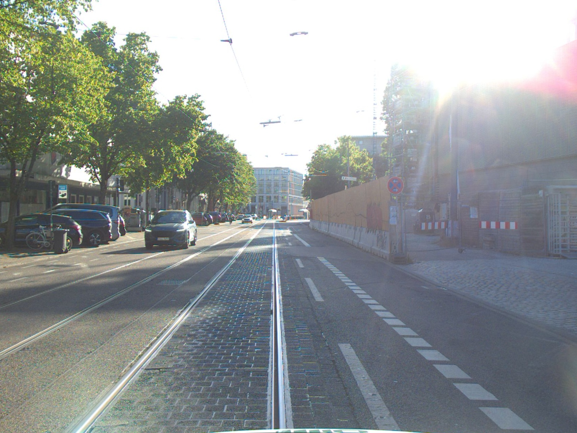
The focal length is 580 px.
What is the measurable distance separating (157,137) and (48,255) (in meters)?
14.8

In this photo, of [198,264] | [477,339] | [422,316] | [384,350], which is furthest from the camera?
[198,264]

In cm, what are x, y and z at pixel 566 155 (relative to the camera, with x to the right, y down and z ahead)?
(1904, -398, 3976)

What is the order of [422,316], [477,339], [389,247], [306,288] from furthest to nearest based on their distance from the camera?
[389,247]
[306,288]
[422,316]
[477,339]

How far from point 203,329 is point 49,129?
65.8ft

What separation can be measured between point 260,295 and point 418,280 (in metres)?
6.22

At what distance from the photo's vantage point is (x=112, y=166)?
3471 cm

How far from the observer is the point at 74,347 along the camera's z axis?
6460 mm

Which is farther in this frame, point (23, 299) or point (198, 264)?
point (198, 264)

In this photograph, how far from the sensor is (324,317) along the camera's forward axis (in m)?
8.75

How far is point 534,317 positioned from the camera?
9551mm

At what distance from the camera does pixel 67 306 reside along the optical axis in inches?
369

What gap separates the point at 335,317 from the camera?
8.71 m

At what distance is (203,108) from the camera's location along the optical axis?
36.7 metres

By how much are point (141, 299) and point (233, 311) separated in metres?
2.10

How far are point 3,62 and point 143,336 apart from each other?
45.6 feet

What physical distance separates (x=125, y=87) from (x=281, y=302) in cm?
2636

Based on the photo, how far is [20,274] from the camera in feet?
48.8

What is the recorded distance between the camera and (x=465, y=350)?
268 inches

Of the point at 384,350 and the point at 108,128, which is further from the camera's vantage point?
the point at 108,128

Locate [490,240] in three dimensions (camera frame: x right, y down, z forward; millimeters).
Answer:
(8776, 1000, 25187)

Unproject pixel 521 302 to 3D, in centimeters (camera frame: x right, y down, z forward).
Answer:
(448, 157, 1117)

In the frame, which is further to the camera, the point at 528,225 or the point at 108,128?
the point at 108,128
